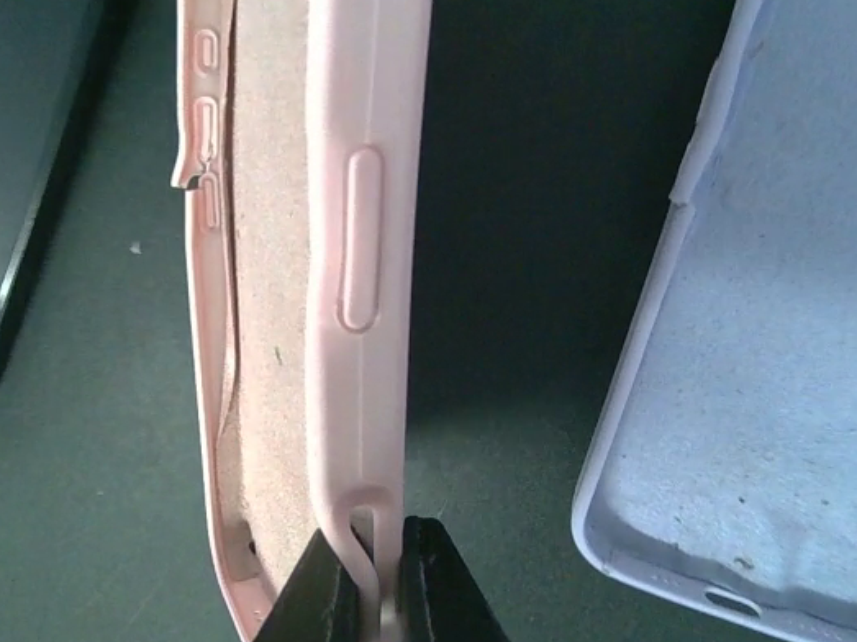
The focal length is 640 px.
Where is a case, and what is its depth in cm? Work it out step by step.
Location: (734, 483)
Endpoints: (731, 22), (731, 619)
Size in pixels = 619 − 22 = 597 px
Actual size ≈ 11.8 cm
Distance = focal length × actual size ÷ size in pixels = 640 × 11.8 ÷ 597 = 12.6 cm
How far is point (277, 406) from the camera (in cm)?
12.6
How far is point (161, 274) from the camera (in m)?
0.168
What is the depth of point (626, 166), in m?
0.124
